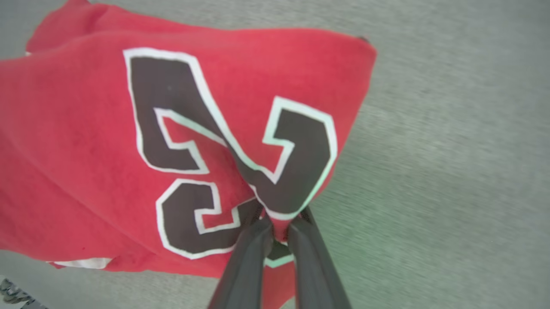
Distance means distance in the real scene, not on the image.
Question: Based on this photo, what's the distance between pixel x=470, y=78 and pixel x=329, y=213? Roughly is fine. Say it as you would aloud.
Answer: Eleven centimetres

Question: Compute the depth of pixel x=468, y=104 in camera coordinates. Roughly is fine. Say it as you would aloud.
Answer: Twelve centimetres

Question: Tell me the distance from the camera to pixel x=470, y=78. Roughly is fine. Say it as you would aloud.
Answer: Twelve centimetres

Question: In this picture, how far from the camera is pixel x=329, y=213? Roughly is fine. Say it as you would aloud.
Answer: Thirteen centimetres

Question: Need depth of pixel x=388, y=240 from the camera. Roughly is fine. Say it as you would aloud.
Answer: Twelve centimetres

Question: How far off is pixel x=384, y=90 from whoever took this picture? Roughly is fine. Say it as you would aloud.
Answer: Twelve centimetres

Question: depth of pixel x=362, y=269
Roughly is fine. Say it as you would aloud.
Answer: Thirteen centimetres

